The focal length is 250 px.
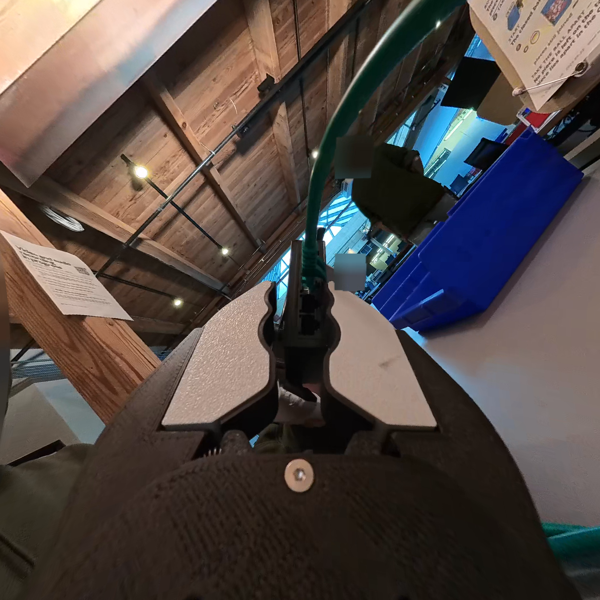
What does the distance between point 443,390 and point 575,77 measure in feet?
1.41

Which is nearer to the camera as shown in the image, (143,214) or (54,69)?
(54,69)

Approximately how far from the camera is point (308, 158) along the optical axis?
4.97 metres

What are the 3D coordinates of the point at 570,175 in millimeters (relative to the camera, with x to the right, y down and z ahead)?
(374, -173, 348)

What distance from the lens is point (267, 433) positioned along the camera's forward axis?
302mm

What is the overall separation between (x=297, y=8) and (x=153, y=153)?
7.524 ft

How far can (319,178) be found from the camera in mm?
97

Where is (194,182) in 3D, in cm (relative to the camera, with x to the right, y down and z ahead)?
(-139.2, -155.4, 333.3)

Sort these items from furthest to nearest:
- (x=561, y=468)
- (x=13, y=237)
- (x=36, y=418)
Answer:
(x=36, y=418) > (x=13, y=237) > (x=561, y=468)

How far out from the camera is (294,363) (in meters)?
0.14

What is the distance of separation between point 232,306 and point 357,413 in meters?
0.07

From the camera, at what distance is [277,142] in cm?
397.0

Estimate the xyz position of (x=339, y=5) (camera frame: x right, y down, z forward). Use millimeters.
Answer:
(466, -3502, 2990)

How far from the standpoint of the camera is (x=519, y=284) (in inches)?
11.08

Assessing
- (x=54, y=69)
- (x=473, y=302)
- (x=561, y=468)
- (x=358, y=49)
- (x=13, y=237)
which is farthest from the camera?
(x=358, y=49)

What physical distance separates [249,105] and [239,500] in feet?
13.30

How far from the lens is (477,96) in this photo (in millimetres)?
1553

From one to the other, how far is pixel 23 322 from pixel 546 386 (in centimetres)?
128.1

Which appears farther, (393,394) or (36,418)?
(36,418)

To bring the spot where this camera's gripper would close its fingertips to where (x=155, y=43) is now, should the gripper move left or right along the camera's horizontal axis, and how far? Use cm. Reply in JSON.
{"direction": "left", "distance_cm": 74.0}

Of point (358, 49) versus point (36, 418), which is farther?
point (358, 49)

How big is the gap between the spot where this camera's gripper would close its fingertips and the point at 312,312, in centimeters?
2.0

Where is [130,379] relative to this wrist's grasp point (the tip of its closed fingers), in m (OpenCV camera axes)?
(-0.525, 0.255, 0.634)

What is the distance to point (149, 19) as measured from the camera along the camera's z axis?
1309 mm

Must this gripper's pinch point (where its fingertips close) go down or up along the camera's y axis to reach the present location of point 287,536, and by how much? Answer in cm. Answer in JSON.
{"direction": "down", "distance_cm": 4.8}

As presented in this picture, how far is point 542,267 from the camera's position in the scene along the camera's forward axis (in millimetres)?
266

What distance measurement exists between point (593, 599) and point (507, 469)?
8.2cm
